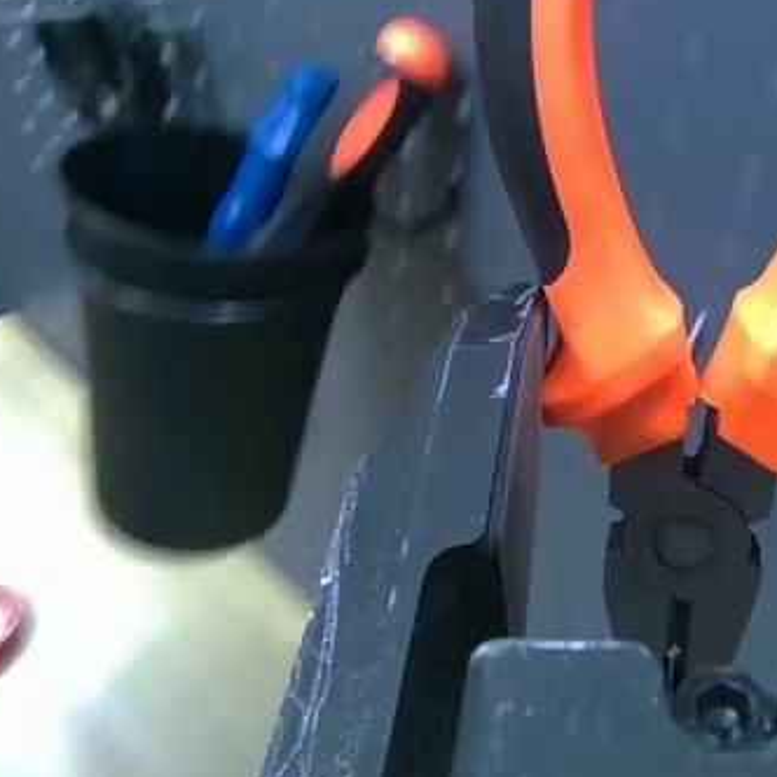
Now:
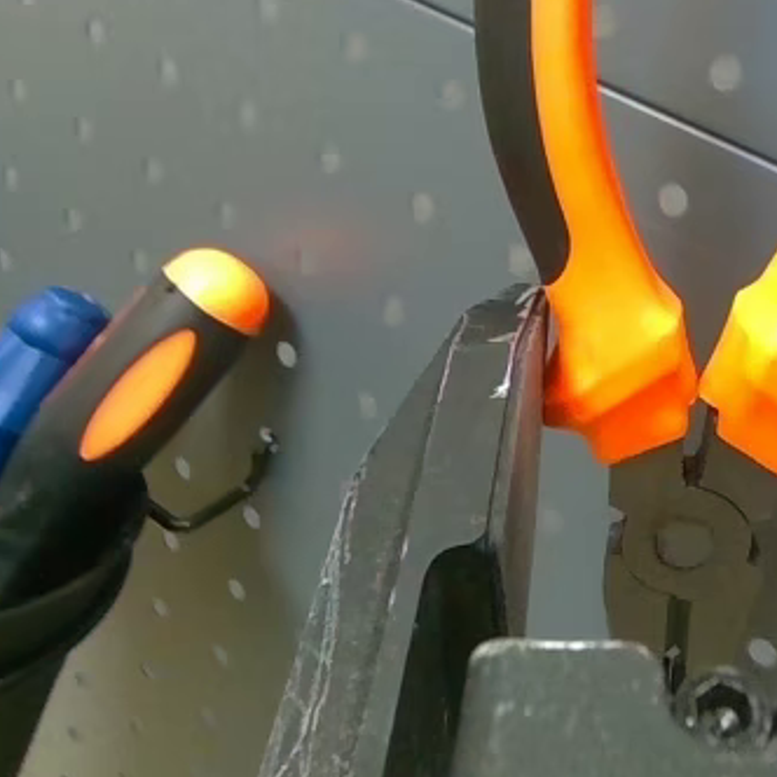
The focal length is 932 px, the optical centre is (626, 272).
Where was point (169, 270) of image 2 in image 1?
[376, 47]
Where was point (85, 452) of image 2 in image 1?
[331, 174]
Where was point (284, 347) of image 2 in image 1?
[462, 105]
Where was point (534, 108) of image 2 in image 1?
moved
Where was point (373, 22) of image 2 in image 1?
out of view
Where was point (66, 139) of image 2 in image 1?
out of view
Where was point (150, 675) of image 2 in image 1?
[394, 365]
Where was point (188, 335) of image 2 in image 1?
[392, 89]
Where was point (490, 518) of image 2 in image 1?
on the gripper
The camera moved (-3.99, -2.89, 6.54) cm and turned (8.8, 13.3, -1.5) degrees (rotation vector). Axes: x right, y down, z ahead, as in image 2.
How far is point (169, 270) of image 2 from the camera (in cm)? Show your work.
Match in image 1: (376, 47)
Lens distortion: small
With the camera's turn undone = (376, 47) rotated by (-8.8, -13.3, 1.5) degrees = (139, 171)
Parallax in y = 171 − 270 = -99 px
Pixels from centre = 171 − 272 = -101 px
Depth = (focal length × move down − pixels from centre × move ahead) ÷ parallax = (932 × (-2.89) − (-101) × 6.54) ÷ (-99) = (-2693.48 − (-660.54)) ÷ (-99) = -2032.94 ÷ (-99) = 20.5 cm
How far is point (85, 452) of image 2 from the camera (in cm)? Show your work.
Match in image 1: (331, 174)
Lens distortion: small
With the camera's turn undone = (331, 174) rotated by (-8.8, -13.3, 1.5) degrees = (72, 304)
Parallax in y = 304 − 452 = -148 px
Pixels from centre = 304 − 272 = 32 px
Depth = (focal length × move down − pixels from centre × move ahead) ÷ parallax = (932 × (-2.89) − 32 × 6.54) ÷ (-148) = (-2693.48 − 209.28) ÷ (-148) = -2902.76 ÷ (-148) = 19.6 cm
